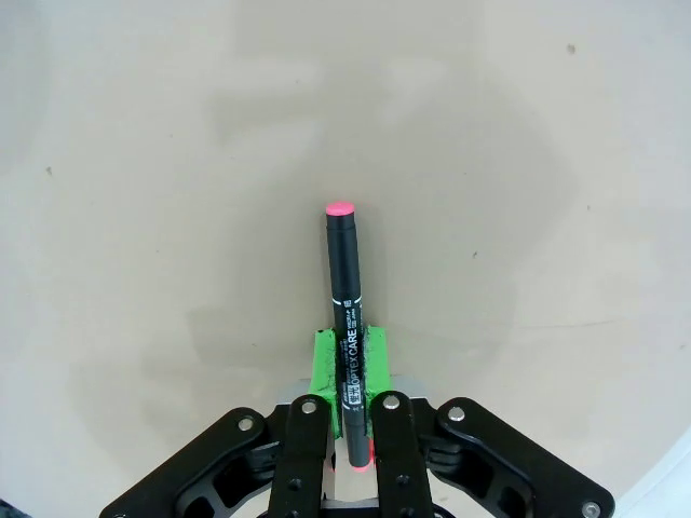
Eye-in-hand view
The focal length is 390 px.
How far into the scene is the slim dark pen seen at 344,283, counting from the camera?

13 cm.

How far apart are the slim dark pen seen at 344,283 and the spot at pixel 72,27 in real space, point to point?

13 cm.

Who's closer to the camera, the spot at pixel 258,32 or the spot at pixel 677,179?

The spot at pixel 258,32.

